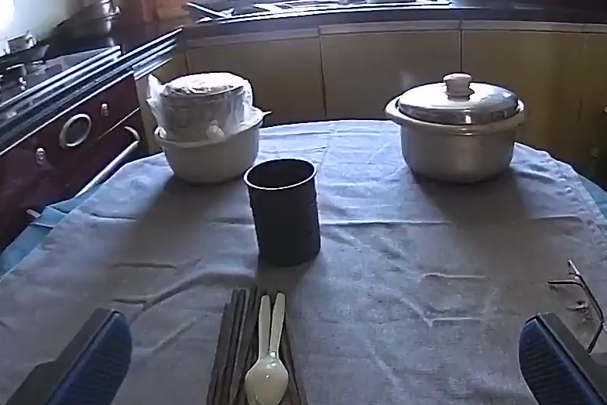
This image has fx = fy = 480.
How far should the jaws open to grab the dark round utensil cup at (289,244) in mm? No need to be exact. Just the number. Answer: 71
Measure longest side of the dark round utensil cup at (289,244). Report lengths in mm. No need to be exact. Just the number. Answer: 126
Work out how far the dark round utensil cup at (289,244) is from the camera's viewpoint. Report lengths in mm. No need to be exact. Just the number. Answer: 533
Is the white spoon at (267,377) or is the metal pot at (457,135) the farther one from the camera? Answer: metal pot
Using depth, how far is the dark round utensil cup at (289,244) from the metal pot at (457,135) in mm? No need to be exact. Just the number. Answer: 276
